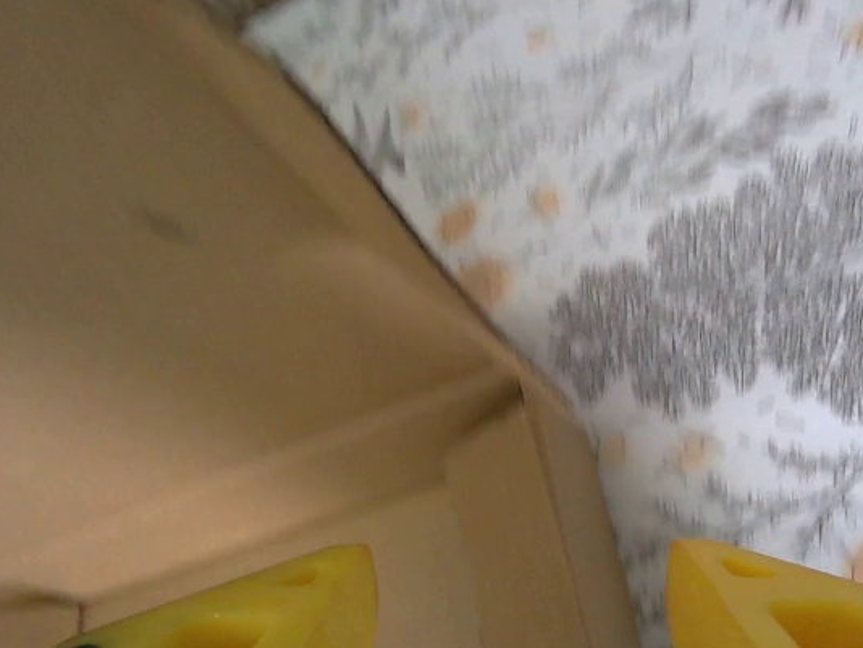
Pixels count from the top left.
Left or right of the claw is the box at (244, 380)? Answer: left
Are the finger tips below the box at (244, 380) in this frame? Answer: yes
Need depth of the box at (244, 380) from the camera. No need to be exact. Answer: 182 mm
